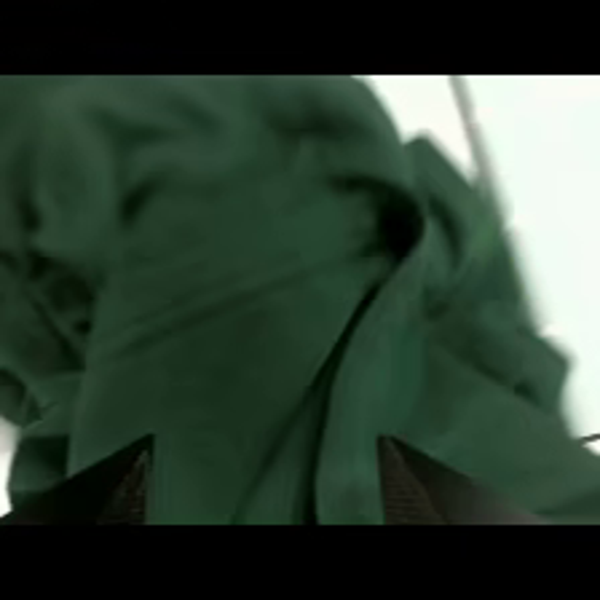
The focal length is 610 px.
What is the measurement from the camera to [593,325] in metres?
0.278

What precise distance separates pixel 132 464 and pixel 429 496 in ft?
0.259

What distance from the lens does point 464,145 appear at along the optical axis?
279 millimetres

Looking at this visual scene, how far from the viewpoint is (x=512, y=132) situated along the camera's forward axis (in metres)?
0.281

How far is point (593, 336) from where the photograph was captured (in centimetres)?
27.8

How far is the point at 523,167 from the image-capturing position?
28.0 centimetres

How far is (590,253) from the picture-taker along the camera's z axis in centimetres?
27.9

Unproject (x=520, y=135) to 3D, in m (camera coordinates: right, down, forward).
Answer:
(0.119, -0.091, 0.281)

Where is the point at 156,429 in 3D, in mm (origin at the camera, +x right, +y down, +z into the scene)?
(-41, 38, 243)

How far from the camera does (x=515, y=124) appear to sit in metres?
0.281

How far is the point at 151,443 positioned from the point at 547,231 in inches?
8.00

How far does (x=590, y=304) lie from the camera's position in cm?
27.8

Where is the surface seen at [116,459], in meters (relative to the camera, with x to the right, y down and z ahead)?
(-0.039, 0.034, 0.169)

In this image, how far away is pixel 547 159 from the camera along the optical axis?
0.281m
